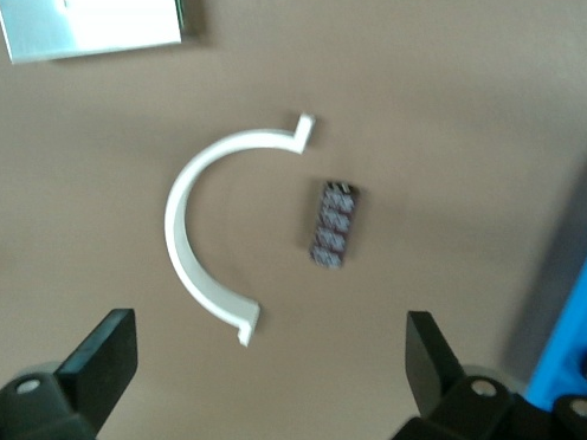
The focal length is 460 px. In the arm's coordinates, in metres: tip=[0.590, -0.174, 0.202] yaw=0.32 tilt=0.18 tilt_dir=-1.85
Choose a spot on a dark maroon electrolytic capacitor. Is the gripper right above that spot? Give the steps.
Dark maroon electrolytic capacitor: pixel (339, 201)
Where the gripper would land: (313, 179)
Gap right in the picture ≈ 0.020 m
Gap up in the picture ≈ -0.009 m
Picture right, in the arm's axes = (cos(yaw), sin(yaw)) = (cos(0.32), sin(0.32)) = (0.949, 0.315)
Picture up, in the arm's axes = (-sin(yaw), cos(yaw)) = (-0.315, 0.949)
Move = gap right · picture right + gap up · picture up = 0.020 · (0.949, 0.315) + (-0.009) · (-0.315, 0.949) = (0.022, -0.002) m
Target = tip + move = (0.590, -0.174) + (0.022, -0.002) = (0.612, -0.176) m
Distance to move = √(0.022² + (-0.002)²) = 0.022 m
Lined up (within 0.02 m)? 0.022 ≥ 0.02, so no
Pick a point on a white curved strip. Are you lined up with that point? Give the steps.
White curved strip: pixel (237, 310)
Where the gripper would land: (313, 179)
Gap right in the picture ≈ -0.065 m
Gap up in the picture ≈ -0.110 m
Picture right, in the arm's axes = (cos(yaw), sin(yaw)) = (cos(0.32), sin(0.32)) = (0.949, 0.315)
Picture up, in the arm's axes = (-sin(yaw), cos(yaw)) = (-0.315, 0.949)
Move = gap right · picture right + gap up · picture up = -0.065 · (0.949, 0.315) + (-0.110) · (-0.315, 0.949) = (-0.027, -0.125) m
Target = tip + move = (0.590, -0.174) + (-0.027, -0.125) = (0.563, -0.299) m
Distance to move = √((-0.027)² + (-0.125)²) = 0.128 m
Lined up (within 0.02 m)? 0.128 ≥ 0.02, so no
